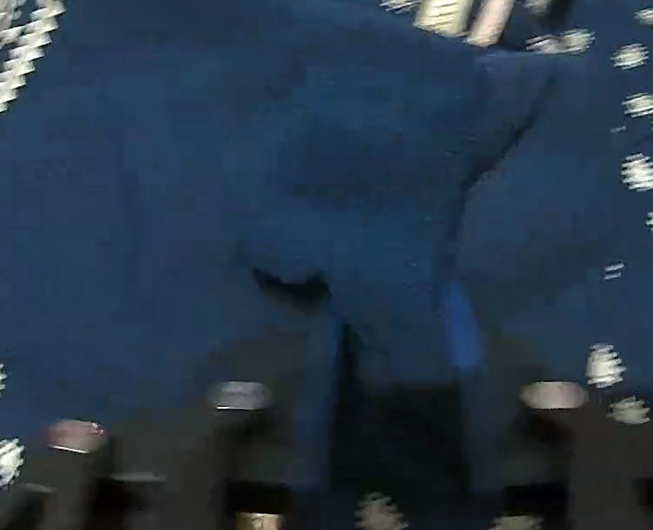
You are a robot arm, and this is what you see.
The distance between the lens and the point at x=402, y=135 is 13.8 cm.
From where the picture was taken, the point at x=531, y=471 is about 7.0 cm away.
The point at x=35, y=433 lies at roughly 11.4 cm from the camera.
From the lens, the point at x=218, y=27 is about 15.6 cm away.
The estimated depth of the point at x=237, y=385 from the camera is 9.1 cm.
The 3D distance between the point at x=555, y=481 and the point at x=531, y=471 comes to 0.4 cm.
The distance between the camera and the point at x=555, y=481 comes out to 6.7 cm.
